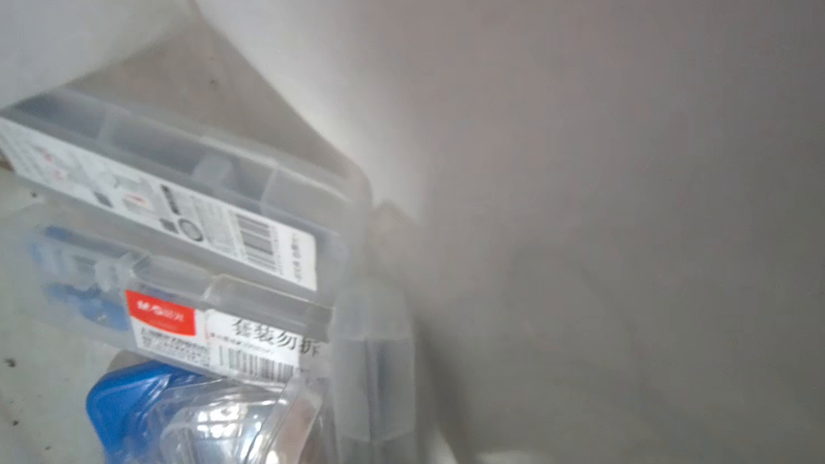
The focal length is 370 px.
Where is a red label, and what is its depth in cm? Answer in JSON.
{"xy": [170, 316], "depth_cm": 9.9}
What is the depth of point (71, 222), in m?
0.09
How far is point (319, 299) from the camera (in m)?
0.09
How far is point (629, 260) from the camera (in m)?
0.06
